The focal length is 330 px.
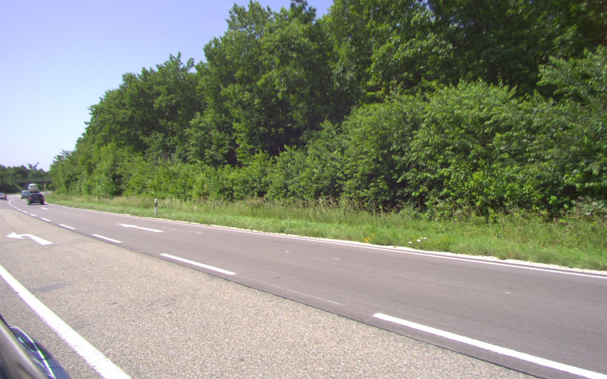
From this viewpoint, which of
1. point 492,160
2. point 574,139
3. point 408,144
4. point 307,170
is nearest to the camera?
point 574,139

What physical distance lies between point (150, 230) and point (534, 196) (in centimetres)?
1381

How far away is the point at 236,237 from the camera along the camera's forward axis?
11.0m

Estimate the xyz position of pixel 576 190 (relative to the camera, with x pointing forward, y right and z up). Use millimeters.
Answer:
(9805, 8039, -18)

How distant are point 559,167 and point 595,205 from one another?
1812mm

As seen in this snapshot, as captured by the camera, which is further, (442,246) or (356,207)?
(356,207)

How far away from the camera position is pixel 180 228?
1407 centimetres

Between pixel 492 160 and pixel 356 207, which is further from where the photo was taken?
pixel 356 207

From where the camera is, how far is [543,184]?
31.3 feet

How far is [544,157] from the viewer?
1013cm

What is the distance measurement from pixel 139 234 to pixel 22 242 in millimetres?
3443

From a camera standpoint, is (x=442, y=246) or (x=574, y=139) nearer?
(x=442, y=246)

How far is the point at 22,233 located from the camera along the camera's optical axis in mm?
13438

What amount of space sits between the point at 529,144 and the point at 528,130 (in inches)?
45.7

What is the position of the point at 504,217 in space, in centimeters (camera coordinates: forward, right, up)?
(1065, 643, -88)

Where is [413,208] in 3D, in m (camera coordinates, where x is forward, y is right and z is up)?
(12.86, 4.27, -0.70)

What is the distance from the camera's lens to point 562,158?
9.55m

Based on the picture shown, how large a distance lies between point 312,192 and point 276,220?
3.21 m

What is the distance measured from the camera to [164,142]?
52124mm

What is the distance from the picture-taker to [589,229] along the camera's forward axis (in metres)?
7.61

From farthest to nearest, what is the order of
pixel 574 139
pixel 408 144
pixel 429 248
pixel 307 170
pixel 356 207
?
pixel 307 170, pixel 356 207, pixel 408 144, pixel 574 139, pixel 429 248

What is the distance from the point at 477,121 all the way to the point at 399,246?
502 centimetres

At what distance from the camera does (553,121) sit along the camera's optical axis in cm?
906
